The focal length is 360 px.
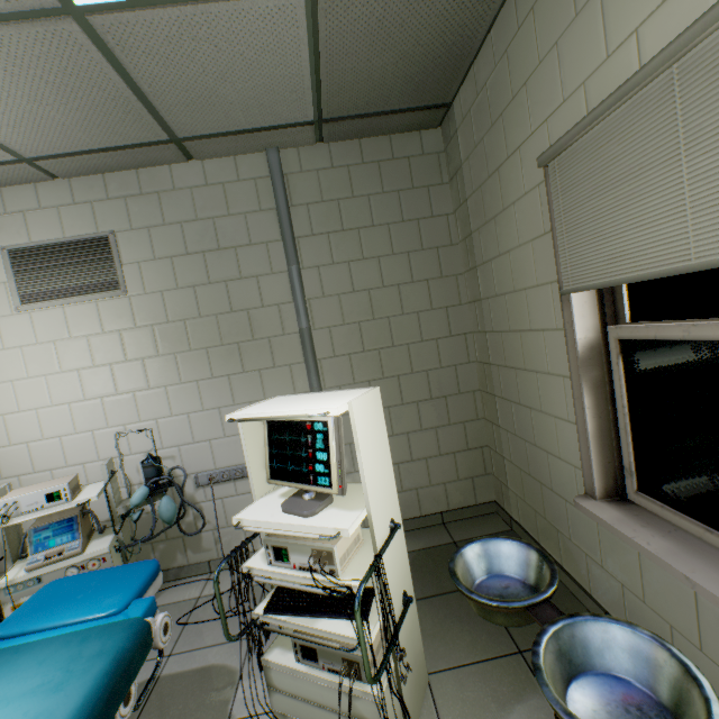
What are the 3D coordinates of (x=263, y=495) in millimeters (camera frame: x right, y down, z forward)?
(-448, 636, 1676)

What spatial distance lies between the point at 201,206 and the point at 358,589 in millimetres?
2846

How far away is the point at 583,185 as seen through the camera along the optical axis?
58.6 inches

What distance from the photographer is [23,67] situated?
1.73 m

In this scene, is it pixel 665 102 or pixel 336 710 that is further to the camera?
pixel 336 710

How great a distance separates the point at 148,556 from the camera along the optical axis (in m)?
2.97

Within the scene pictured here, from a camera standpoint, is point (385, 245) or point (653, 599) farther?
point (385, 245)

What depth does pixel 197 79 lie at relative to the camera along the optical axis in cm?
199

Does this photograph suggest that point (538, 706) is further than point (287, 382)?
No

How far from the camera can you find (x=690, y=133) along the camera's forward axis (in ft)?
3.45

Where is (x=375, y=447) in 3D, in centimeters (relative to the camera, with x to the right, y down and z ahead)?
(7, 37, 150)

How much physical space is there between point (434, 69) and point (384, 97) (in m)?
0.35

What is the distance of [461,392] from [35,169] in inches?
142

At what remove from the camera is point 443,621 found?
212cm

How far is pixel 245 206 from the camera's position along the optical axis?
2855 mm

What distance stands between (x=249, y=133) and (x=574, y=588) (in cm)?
364

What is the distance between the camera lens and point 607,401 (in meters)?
1.75

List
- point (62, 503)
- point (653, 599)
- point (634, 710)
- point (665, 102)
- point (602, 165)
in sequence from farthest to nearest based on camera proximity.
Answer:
point (62, 503)
point (653, 599)
point (602, 165)
point (665, 102)
point (634, 710)

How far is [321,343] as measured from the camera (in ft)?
9.75

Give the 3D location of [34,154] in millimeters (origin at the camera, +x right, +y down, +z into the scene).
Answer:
(-2159, -1361, 2387)

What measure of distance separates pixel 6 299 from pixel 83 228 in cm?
80

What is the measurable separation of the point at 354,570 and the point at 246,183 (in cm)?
279

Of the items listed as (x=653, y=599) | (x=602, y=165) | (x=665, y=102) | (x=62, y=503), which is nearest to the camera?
(x=665, y=102)
